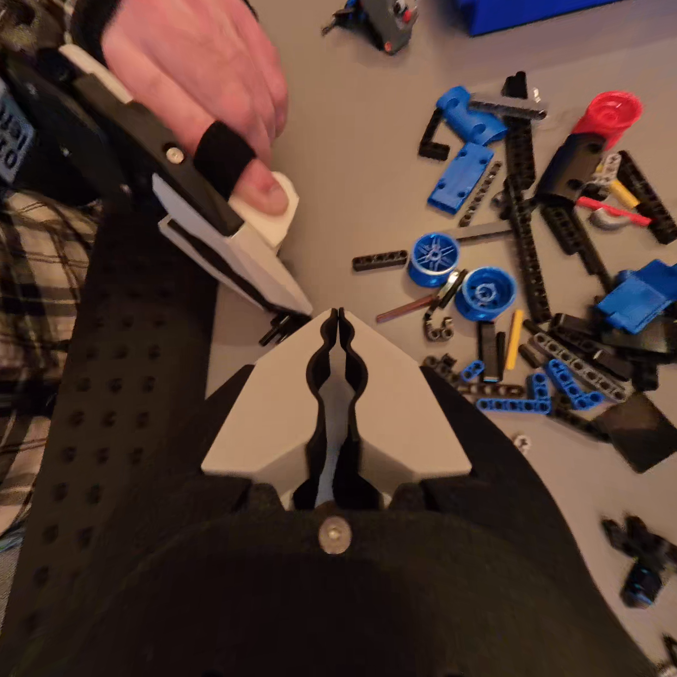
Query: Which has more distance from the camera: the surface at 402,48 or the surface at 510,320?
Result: the surface at 402,48
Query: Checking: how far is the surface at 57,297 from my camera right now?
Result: roughly 22.0 cm
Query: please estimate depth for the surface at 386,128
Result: roughly 23.4 cm
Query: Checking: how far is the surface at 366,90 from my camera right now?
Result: roughly 24.7 cm
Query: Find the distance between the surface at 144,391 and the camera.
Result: roughly 18.1 cm
